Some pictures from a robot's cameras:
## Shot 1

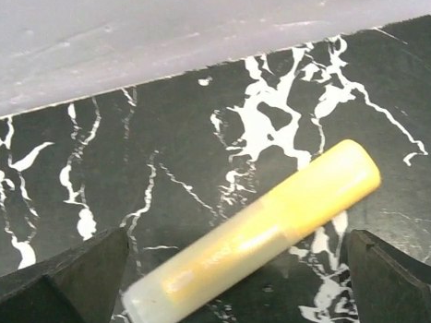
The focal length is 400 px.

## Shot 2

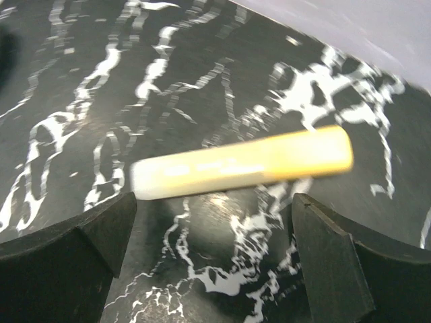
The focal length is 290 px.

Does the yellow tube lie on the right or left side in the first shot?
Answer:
right
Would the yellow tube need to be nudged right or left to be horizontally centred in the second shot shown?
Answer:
left
